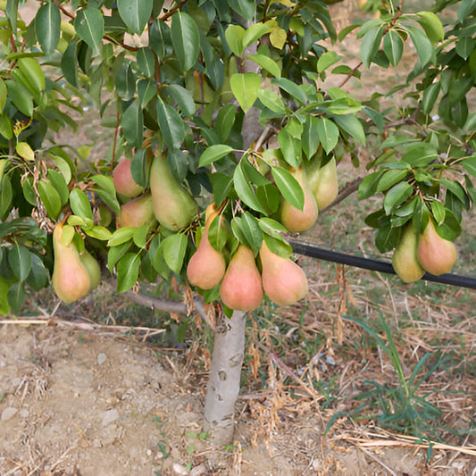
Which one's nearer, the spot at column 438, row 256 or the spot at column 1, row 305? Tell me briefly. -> The spot at column 438, row 256 is closer.
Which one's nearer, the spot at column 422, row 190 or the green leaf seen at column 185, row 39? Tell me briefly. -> The green leaf seen at column 185, row 39 is closer.
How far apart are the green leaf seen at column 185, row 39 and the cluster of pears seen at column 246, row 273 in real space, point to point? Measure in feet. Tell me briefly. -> My estimate is 1.2ft.
